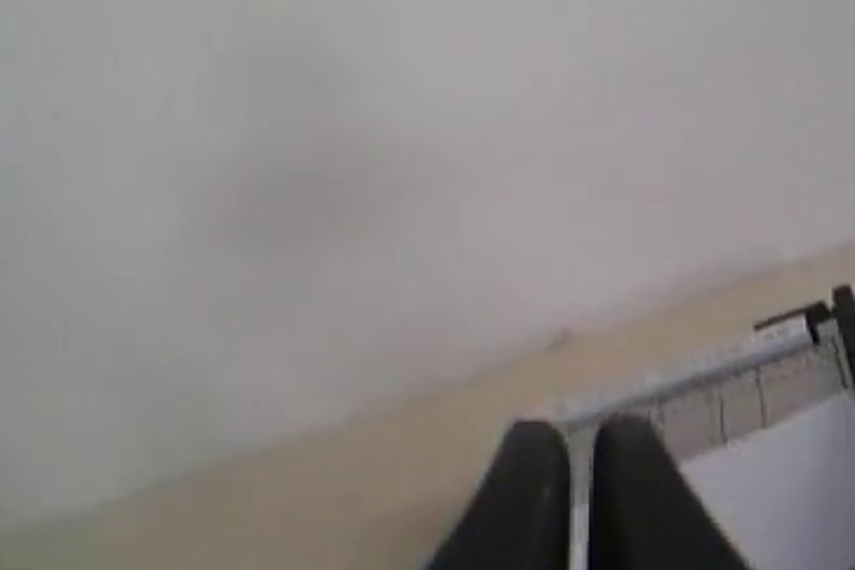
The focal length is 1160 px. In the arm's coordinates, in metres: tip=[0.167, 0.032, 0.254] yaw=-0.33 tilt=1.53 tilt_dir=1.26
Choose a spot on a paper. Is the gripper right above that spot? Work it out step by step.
Paper: pixel (790, 491)
Going straight down, the gripper lands: below the image
Offset right in the image: about -0.020 m
Offset up in the image: about 0.298 m
Image right, in the arm's axes = (cos(yaw), sin(yaw)) = (cos(-0.33), sin(-0.33)) = (0.946, -0.324)
Image up, in the arm's axes = (-sin(yaw), cos(yaw)) = (0.324, 0.946)
Move = offset right * image right + offset up * image up = -0.020 * (0.946, -0.324) + 0.298 * (0.324, 0.946) = (0.078, 0.288) m
Target = tip + move = (0.167, 0.032) + (0.078, 0.288) = (0.245, 0.320) m
Length of the move = sqrt(0.078^2 + 0.288^2) = 0.298 m
Lined up (within 0.02 m)? 0.298 >= 0.02, so no
